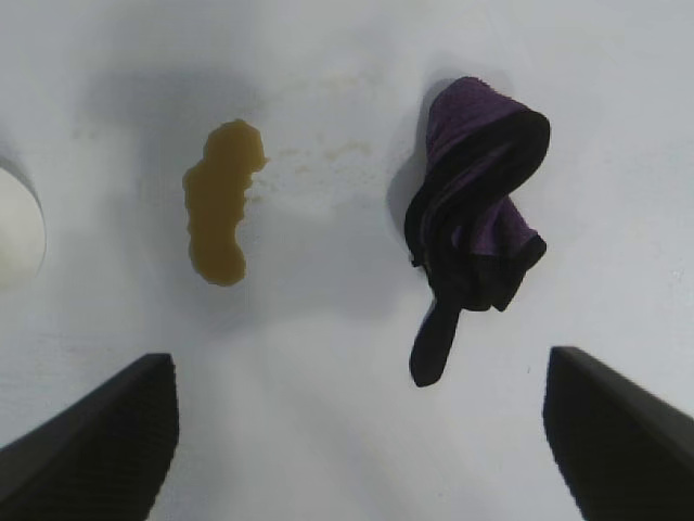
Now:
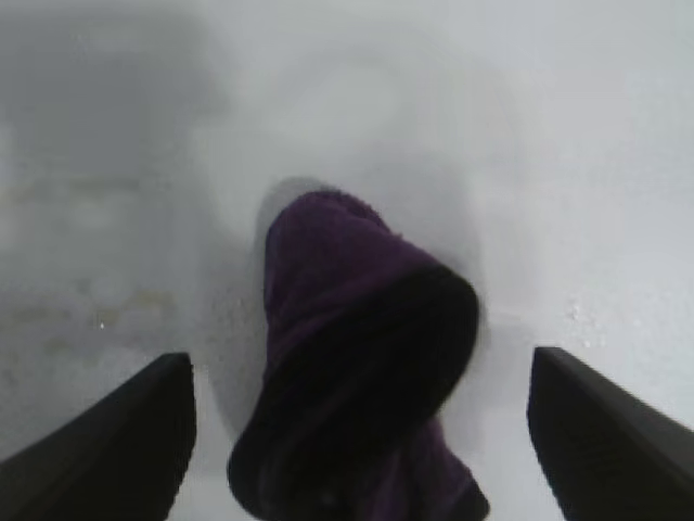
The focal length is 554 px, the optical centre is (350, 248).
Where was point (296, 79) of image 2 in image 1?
[453, 21]
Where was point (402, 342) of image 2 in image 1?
[507, 144]
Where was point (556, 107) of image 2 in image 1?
[606, 41]
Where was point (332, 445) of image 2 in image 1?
[465, 197]
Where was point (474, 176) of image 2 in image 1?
[554, 79]
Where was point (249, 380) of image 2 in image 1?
[409, 195]
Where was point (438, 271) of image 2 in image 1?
[530, 110]
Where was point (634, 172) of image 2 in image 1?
[651, 80]
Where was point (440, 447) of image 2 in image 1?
[521, 218]
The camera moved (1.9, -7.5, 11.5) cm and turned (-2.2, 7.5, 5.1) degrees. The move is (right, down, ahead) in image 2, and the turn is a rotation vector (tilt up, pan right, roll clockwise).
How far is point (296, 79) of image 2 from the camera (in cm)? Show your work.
In image 1: (453, 21)
Lens distortion: small
Corrected for the turn = (453, 21) rotated by (2.2, -7.5, -5.1) degrees = (359, -6)
Shift in y = -6 - 79 = -85 px
Pixels from centre = -6 - 248 = -254 px
Depth = (focal length * move down - pixels from centre * move ahead) / shift = (554 * (-7.5) - (-254) * 11.5) / (-85) = (-4155 - (-2921)) / (-85) = -1234 / (-85) = 14.5 cm
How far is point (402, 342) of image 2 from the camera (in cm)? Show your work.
In image 1: (507, 144)
Lens distortion: small
Corrected for the turn = (507, 144) rotated by (2.2, -7.5, -5.1) degrees = (422, 115)
Shift in y = 115 - 342 = -227 px
Pixels from centre = 115 - 248 = -133 px
Depth = (focal length * move down - pixels from centre * move ahead) / shift = (554 * (-7.5) - (-133) * 11.5) / (-227) = (-4155 - (-1529.5)) / (-227) = -2625.5 / (-227) = 11.6 cm
